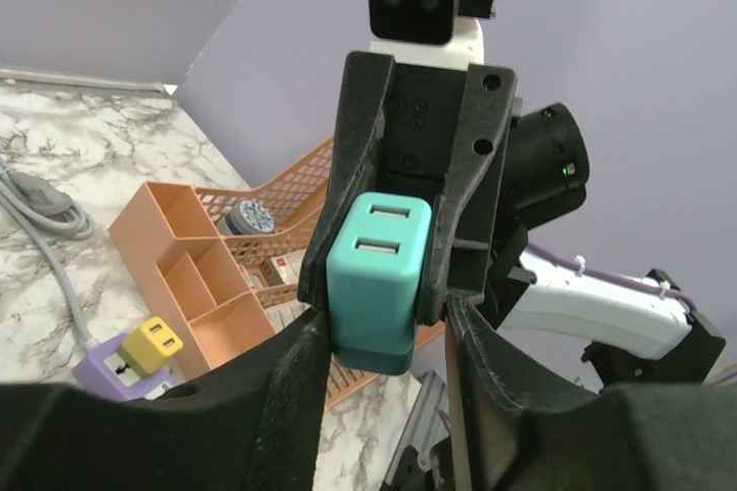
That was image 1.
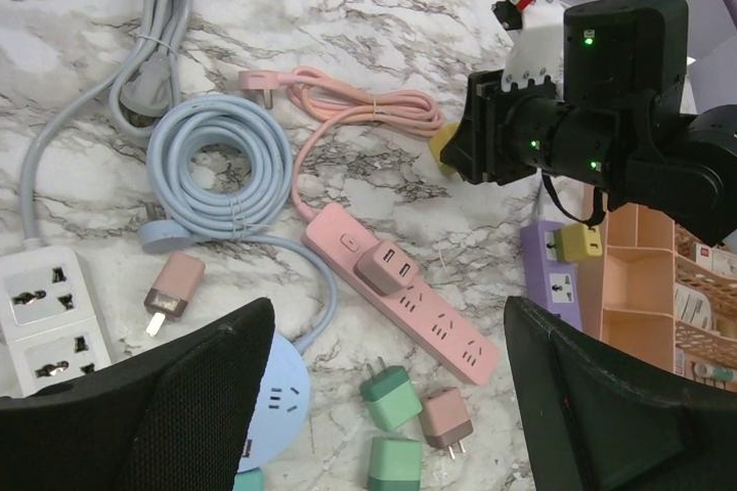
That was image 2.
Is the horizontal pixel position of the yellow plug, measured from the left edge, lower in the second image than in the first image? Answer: no
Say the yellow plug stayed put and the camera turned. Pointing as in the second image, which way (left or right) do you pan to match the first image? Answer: right
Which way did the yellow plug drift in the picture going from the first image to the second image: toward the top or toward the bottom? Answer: toward the top
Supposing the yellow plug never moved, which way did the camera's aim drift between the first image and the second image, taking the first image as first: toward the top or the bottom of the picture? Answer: the bottom
